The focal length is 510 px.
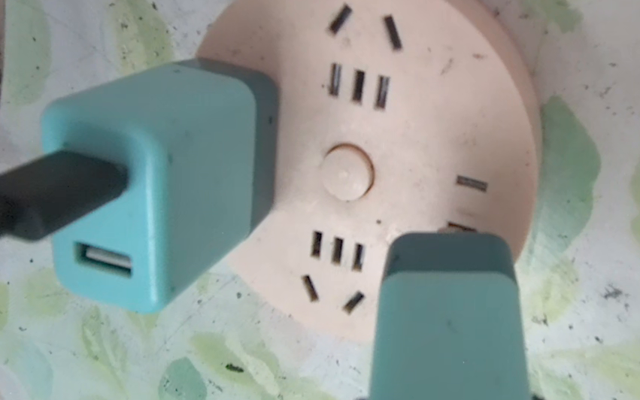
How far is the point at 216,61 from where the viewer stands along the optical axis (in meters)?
0.139

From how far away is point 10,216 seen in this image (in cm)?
9.4

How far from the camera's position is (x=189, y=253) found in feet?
0.392

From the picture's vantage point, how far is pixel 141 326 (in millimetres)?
242

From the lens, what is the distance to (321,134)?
13.6cm

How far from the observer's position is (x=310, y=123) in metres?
0.136

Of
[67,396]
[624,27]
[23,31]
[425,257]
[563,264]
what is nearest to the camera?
[425,257]

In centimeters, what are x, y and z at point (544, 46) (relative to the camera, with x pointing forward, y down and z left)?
(12.9, -4.0, -6.3)

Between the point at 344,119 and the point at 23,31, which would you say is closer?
the point at 344,119

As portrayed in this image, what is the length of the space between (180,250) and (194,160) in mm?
18

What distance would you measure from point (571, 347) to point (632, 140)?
0.232 ft

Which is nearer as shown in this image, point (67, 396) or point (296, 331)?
point (296, 331)

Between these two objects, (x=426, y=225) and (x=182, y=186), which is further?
(x=426, y=225)

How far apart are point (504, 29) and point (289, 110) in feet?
0.207

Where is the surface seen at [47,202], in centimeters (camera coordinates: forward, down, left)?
(9.6, -0.1, 4.2)

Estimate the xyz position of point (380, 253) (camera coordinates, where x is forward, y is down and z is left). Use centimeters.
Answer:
(14.3, 1.4, -1.8)

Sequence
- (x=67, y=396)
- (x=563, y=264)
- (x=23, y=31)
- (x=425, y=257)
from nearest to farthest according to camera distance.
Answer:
1. (x=425, y=257)
2. (x=563, y=264)
3. (x=23, y=31)
4. (x=67, y=396)

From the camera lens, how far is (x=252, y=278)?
165mm

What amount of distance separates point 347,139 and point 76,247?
6.0 centimetres

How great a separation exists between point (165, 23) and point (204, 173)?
0.084 metres

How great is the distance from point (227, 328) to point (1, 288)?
0.109 m

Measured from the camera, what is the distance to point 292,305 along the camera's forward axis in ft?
0.535

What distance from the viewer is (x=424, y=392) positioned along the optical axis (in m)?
0.080
